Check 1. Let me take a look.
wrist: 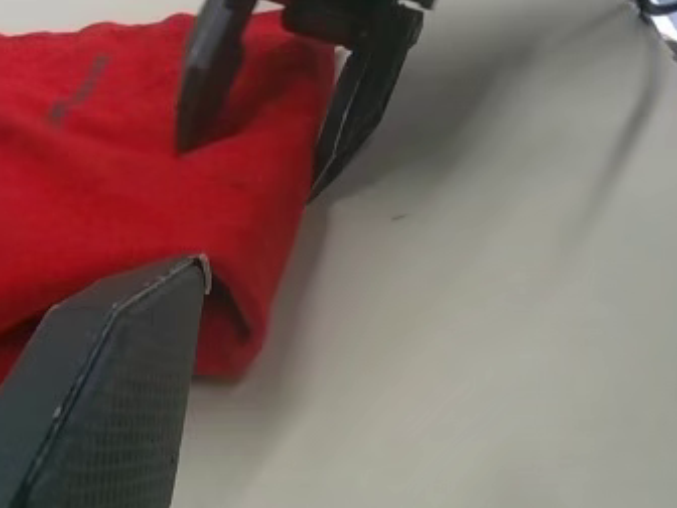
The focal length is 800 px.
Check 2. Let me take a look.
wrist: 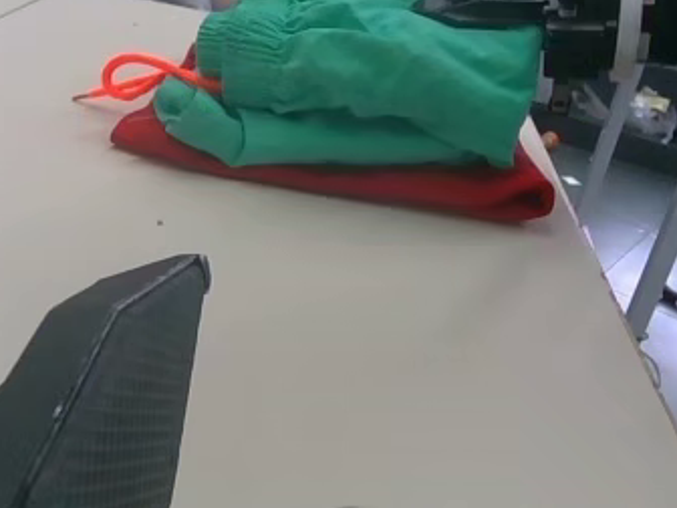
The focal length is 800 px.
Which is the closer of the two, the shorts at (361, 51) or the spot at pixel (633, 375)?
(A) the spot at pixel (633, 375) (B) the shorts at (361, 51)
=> A
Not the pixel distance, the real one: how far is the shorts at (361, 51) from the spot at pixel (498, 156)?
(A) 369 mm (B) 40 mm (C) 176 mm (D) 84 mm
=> D
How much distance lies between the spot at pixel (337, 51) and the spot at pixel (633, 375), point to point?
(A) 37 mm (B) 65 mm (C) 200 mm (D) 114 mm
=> C
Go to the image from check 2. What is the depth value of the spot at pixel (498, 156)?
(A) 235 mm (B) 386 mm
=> B
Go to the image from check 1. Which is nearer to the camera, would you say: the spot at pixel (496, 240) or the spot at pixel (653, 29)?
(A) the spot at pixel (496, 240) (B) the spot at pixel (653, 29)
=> A
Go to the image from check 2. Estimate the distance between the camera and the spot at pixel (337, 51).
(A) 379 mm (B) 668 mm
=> A
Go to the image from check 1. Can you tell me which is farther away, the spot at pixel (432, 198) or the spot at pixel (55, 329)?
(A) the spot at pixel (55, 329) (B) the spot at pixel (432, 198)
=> B
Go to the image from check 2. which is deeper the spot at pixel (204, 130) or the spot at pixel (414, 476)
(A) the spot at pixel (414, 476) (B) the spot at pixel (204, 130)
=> B
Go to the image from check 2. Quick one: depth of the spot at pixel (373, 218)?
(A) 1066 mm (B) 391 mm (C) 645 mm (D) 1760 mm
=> B
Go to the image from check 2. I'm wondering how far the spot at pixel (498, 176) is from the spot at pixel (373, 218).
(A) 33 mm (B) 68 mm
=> B
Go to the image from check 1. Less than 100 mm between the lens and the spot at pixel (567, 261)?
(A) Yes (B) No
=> B
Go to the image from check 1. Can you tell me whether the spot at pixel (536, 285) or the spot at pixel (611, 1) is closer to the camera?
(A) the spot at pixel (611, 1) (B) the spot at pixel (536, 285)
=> B
